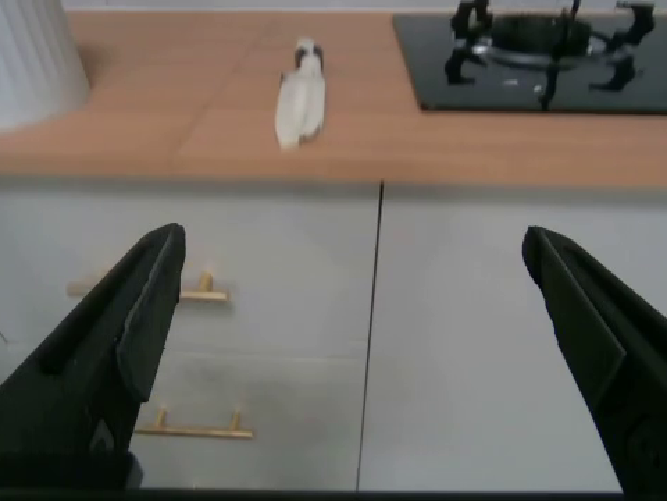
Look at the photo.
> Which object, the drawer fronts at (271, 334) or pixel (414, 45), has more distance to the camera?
pixel (414, 45)
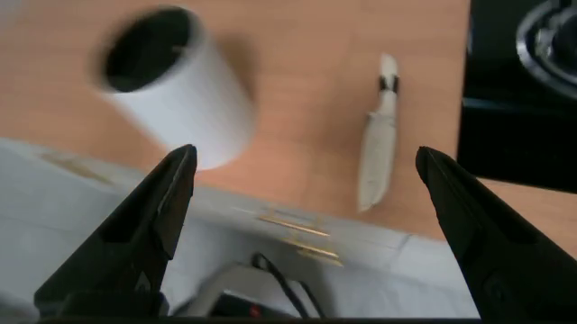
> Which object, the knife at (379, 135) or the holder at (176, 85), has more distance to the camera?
knife
